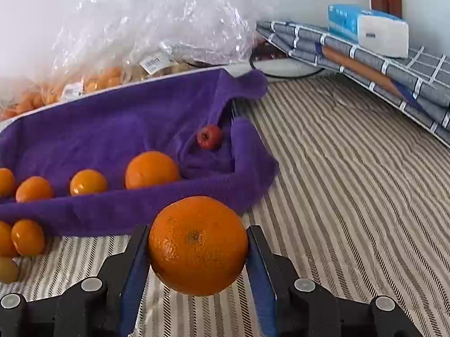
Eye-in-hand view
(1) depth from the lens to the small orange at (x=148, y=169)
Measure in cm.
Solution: 20.5 cm or so.
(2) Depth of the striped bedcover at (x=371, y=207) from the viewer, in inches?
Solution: Estimated at 7.0 in.
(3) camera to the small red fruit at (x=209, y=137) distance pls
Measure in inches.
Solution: 9.8 in.
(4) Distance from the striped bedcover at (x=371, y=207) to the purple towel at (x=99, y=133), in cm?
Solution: I'd say 31.1 cm.
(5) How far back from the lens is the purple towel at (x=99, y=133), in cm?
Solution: Maybe 33.7 cm.
